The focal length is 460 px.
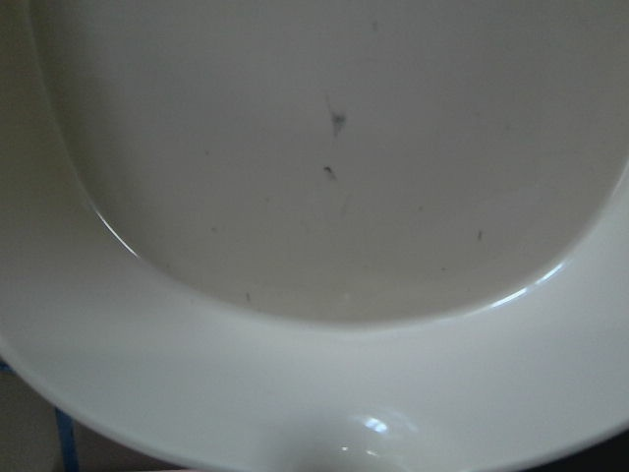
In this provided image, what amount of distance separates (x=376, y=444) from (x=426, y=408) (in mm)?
21

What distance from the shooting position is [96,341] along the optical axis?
0.148 metres

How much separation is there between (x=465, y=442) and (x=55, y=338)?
0.132m

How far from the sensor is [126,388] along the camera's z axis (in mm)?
143

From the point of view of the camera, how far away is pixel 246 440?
0.139 meters

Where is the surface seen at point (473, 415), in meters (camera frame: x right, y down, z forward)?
(0.052, 0.058, 0.150)

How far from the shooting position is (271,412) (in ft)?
0.488

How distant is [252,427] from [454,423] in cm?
6.5

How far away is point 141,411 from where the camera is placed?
0.454 feet

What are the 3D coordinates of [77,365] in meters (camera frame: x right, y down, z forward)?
(-0.073, 0.039, 0.141)

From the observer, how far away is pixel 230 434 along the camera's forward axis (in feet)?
0.458

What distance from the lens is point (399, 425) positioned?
0.491ft

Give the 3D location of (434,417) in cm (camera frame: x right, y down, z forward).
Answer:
(3.9, 5.9, 15.0)

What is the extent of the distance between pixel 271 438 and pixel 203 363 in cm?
3.4

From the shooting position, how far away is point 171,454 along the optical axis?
5.10 inches

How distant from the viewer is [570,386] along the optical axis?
0.152m

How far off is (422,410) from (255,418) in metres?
0.055
